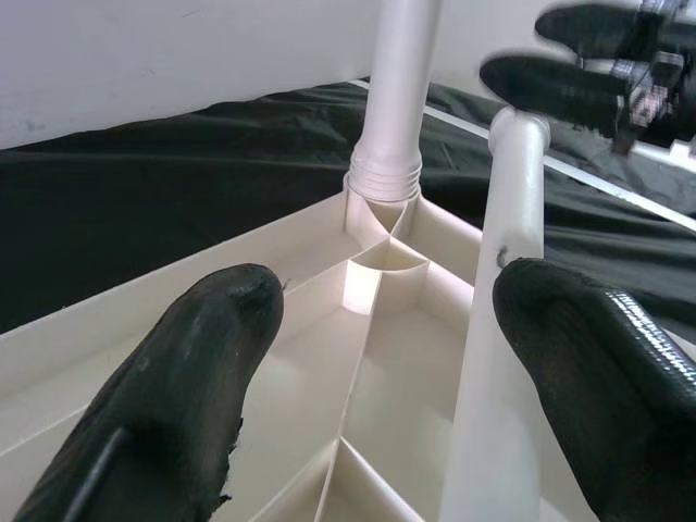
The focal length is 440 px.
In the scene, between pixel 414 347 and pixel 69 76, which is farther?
pixel 69 76

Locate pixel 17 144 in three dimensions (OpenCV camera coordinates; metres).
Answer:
(-0.315, -0.109, 0.413)

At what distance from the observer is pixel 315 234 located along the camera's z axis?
331mm

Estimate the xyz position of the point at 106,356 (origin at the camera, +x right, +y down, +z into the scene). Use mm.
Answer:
(-138, 54, 246)

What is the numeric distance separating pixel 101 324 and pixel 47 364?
0.104 feet

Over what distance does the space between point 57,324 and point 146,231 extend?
5.41 inches

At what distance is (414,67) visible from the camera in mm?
275

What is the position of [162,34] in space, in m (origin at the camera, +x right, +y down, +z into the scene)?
(-0.205, -0.243, 0.473)

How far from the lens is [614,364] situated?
6.3 centimetres

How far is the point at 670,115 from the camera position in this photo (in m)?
0.200

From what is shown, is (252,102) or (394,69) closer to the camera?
(394,69)

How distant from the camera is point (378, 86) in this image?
0.288m

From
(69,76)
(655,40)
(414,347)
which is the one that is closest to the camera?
(655,40)

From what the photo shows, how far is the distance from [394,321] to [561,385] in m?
0.237

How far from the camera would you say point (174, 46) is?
490 mm

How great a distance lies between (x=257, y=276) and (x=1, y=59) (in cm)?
44.2

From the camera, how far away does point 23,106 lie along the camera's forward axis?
15.90 inches

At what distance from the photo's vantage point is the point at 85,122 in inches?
17.73

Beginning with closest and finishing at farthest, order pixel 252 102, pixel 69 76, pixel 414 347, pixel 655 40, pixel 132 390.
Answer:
pixel 132 390 → pixel 655 40 → pixel 414 347 → pixel 69 76 → pixel 252 102

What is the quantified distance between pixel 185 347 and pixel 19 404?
219 millimetres

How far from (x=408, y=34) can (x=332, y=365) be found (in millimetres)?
207

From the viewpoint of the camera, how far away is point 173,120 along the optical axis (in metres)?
0.502
